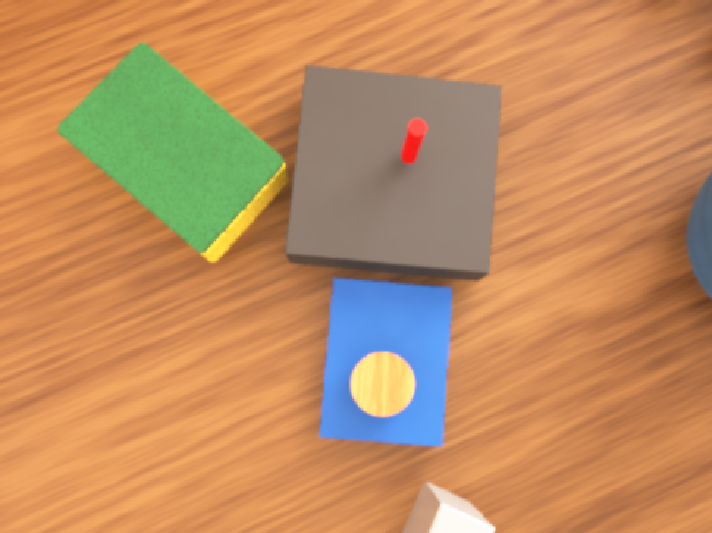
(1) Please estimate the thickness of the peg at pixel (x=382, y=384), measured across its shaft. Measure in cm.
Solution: 3.4 cm
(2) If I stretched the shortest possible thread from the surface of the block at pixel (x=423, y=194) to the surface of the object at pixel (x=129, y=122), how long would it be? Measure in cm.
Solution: 0.6 cm
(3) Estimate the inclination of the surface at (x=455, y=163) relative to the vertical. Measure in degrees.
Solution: 90°
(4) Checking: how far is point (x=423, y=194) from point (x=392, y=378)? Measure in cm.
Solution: 10.2 cm
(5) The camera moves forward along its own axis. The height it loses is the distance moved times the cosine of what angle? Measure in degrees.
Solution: 9°
